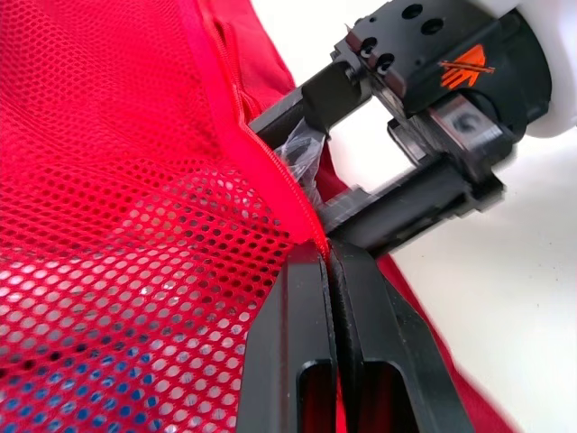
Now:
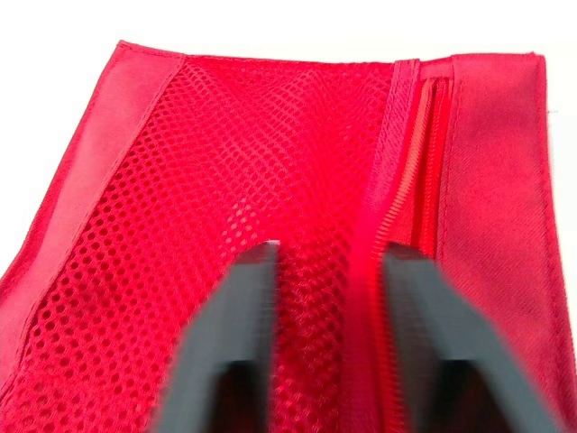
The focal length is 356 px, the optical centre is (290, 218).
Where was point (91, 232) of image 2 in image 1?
out of view
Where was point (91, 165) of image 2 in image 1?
out of view
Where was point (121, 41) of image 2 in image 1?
out of view
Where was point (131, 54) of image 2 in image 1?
out of view
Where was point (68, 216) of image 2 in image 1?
out of view
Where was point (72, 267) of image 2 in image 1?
out of view
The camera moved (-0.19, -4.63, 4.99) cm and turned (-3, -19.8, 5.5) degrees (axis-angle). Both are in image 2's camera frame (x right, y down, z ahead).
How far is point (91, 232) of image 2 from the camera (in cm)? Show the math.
Same point in image 1: out of view, so can't triangulate
Depth ≈ 11.8 cm
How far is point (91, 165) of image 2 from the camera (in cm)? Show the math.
Same point in image 1: out of view, so can't triangulate
Depth ≈ 13.5 cm
